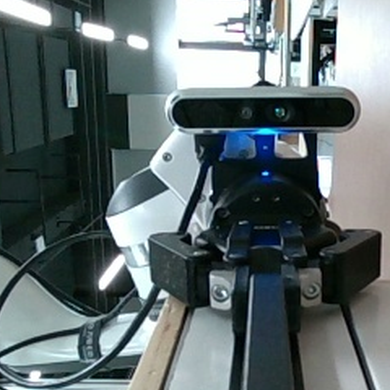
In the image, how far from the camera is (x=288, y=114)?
32.6 cm

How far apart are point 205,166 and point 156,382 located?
142mm

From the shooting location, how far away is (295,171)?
0.34 metres

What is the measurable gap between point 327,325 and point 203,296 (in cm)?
5.9

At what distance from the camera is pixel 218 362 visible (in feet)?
0.81

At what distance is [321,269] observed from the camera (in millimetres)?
291

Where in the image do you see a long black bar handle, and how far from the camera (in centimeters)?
[272, 366], 18.2 centimeters

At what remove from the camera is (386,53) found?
2.648ft

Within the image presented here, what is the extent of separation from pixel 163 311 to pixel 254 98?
11.7 cm

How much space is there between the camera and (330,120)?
32.3cm

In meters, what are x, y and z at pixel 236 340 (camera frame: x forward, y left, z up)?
(0.260, -0.017, -0.061)

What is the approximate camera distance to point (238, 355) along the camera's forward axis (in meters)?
0.25

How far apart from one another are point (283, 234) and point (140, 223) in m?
0.19

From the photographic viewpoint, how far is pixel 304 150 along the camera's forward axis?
0.36 metres

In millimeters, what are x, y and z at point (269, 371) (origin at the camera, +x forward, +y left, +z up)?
(180, -21, -52)
